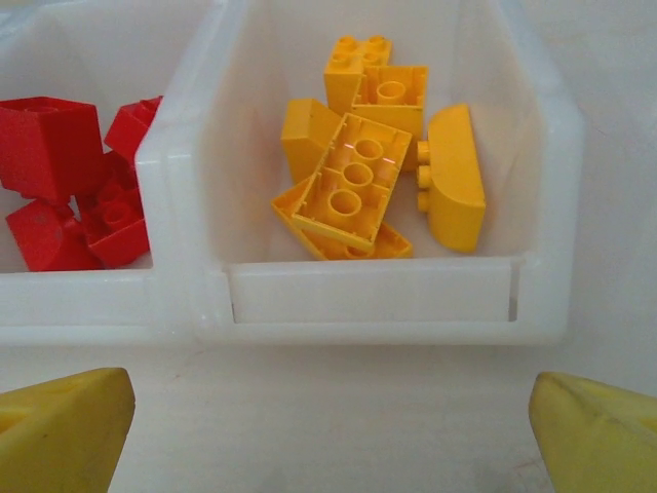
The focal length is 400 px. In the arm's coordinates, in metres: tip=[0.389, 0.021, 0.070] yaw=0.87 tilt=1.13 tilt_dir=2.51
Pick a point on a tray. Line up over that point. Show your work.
Tray: pixel (370, 293)
Going straight down, the gripper lands at: (354, 443)
Offset right in the picture ~ 0.010 m
Offset up in the picture ~ 0.031 m
Picture right, in the arm's axes = (cos(yaw), sin(yaw)) = (cos(0.87), sin(0.87)) = (0.645, 0.764)
Picture up, in the arm's axes = (-sin(yaw), cos(yaw)) = (-0.764, 0.645)
Move = offset right * picture right + offset up * picture up = 0.010 * (0.645, 0.764) + 0.031 * (-0.764, 0.645) = (-0.017, 0.028) m
Goal = tip + move = (0.389, 0.021) + (-0.017, 0.028) = (0.372, 0.049) m
Distance to move = sqrt((-0.017)**2 + 0.028**2) = 0.033 m
Lined up to begin with (within 0.02 m)? 0.033 >= 0.02, so no
